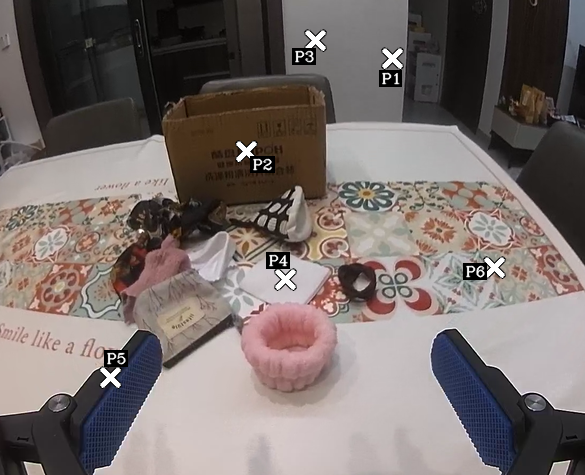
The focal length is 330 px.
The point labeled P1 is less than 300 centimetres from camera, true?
Yes
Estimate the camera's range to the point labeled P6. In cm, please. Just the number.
37.3
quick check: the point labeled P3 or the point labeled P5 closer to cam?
point labeled P5
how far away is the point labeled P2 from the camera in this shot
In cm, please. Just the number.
45.0
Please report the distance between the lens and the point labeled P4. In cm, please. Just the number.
37.2
